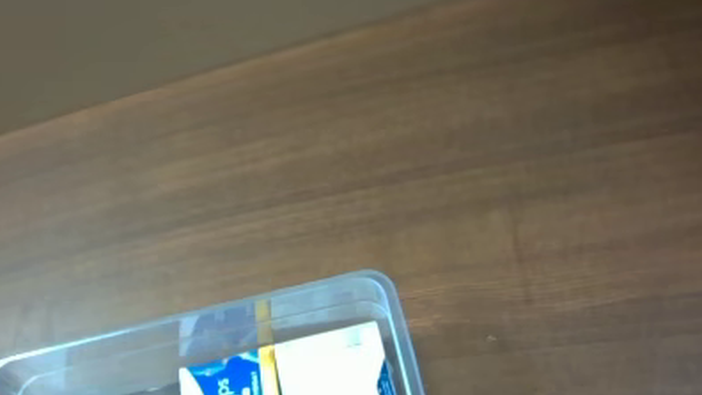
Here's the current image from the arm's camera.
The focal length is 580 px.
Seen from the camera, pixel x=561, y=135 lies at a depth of fifty-four centimetres.
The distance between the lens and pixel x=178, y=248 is fifty-six centimetres.
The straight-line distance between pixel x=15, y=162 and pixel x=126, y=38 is twenty-two centimetres.
